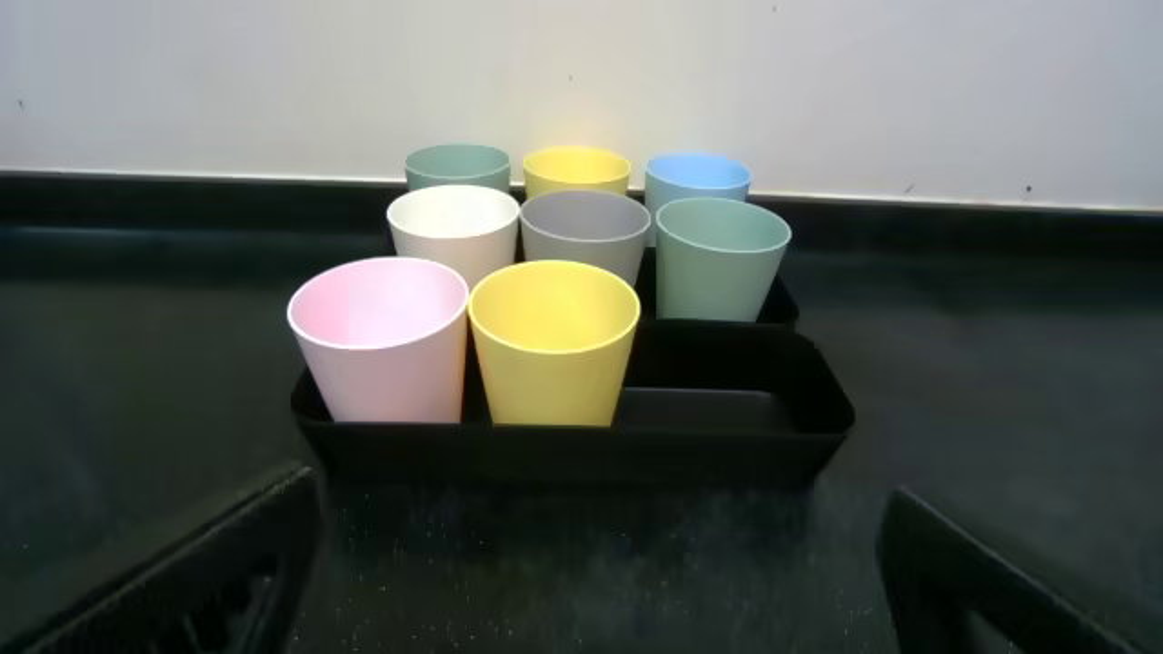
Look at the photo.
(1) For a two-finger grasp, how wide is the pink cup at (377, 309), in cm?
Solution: 6.7 cm or so.
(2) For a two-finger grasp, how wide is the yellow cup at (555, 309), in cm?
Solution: 6.6 cm or so.
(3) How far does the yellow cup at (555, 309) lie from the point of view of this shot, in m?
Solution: It's 0.293 m away.
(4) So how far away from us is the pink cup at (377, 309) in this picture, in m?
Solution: Depth: 0.289 m.
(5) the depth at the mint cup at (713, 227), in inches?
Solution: Close to 14.3 in.
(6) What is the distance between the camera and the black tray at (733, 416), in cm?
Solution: I'd say 32.3 cm.
